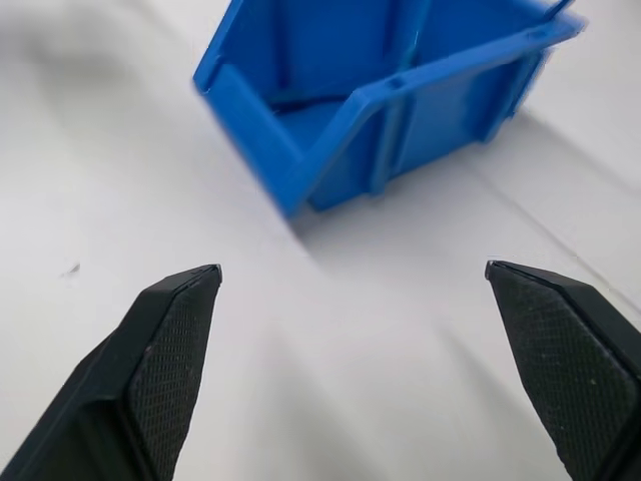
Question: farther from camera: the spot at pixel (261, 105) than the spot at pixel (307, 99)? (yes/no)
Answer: no

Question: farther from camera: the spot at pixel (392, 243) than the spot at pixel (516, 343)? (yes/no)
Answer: yes

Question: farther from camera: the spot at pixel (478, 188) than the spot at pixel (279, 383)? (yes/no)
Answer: yes

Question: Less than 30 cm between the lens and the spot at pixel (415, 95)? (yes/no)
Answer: yes

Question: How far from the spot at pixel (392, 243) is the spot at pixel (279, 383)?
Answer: Just about 9.7 cm.

